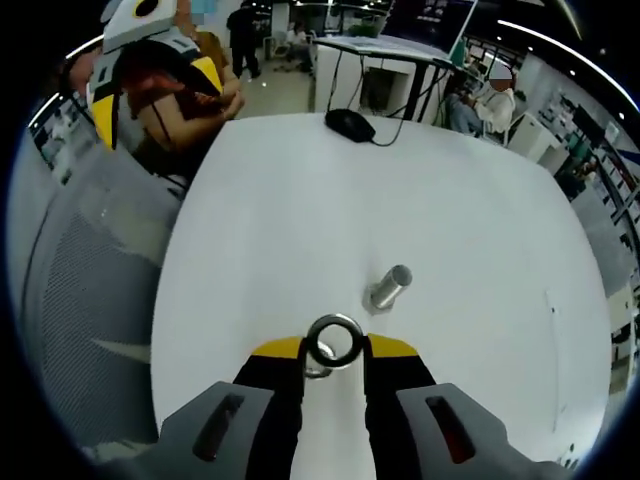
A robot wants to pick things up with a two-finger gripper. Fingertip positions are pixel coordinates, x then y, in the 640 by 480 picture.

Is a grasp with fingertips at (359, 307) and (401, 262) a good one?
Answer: Yes

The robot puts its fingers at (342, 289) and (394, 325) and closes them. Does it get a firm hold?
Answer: No

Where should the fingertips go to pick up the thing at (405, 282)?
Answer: [[371, 273], [404, 307]]

